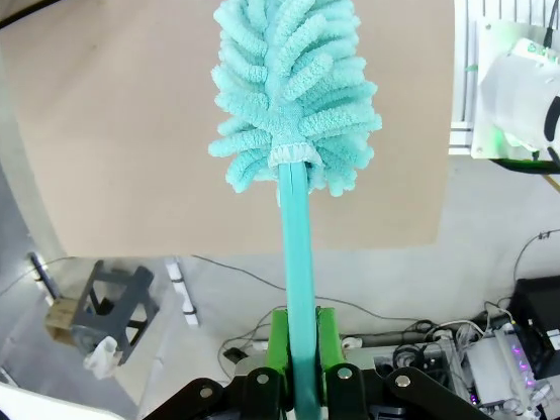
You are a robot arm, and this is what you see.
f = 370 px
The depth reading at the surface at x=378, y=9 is 354 millimeters.
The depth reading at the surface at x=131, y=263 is 1756 millimeters.
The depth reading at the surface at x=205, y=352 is 2062 millimeters.
